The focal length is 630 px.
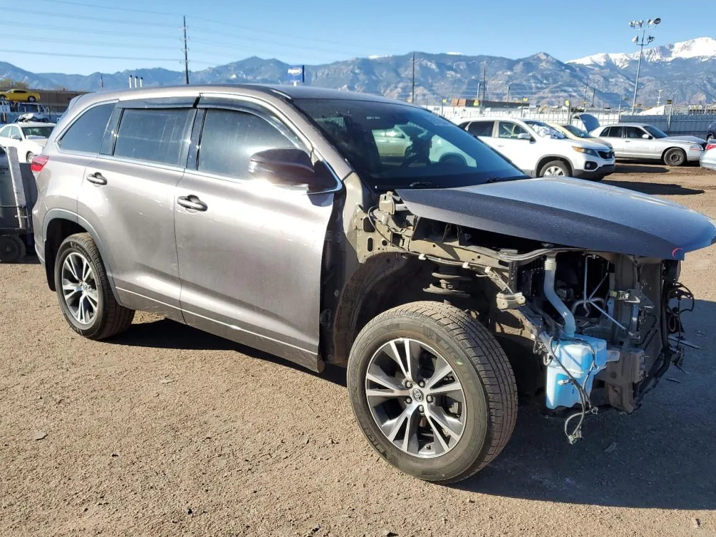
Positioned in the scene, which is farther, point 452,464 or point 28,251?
point 28,251

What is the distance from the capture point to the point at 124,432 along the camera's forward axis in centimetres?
358

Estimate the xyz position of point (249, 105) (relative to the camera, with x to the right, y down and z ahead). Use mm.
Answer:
(-662, -998, 3850)

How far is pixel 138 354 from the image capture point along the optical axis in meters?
4.79

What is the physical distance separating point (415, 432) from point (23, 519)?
1815 millimetres

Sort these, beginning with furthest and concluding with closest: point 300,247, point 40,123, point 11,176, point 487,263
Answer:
1. point 40,123
2. point 11,176
3. point 300,247
4. point 487,263

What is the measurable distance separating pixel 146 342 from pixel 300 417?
186 centimetres

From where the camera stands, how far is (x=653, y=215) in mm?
3102

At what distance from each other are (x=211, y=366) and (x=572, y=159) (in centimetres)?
1270

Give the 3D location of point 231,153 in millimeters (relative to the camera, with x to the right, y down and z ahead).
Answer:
(-775, -705, 3869)

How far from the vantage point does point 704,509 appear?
115 inches

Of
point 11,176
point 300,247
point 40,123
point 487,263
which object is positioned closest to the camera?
point 487,263

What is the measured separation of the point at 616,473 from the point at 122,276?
3402 mm

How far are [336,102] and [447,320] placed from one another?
5.87 ft

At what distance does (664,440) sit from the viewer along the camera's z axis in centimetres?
354

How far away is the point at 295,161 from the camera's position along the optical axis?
3.27m

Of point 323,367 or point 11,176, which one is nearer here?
point 323,367

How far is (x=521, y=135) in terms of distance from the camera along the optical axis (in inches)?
622

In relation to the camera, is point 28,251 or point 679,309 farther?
point 28,251

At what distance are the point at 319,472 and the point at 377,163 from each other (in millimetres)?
1707

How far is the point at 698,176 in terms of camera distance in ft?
62.4

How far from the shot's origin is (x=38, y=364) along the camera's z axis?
15.1ft

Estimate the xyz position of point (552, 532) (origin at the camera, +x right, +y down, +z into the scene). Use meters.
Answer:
(0.85, 1.16, 2.75)
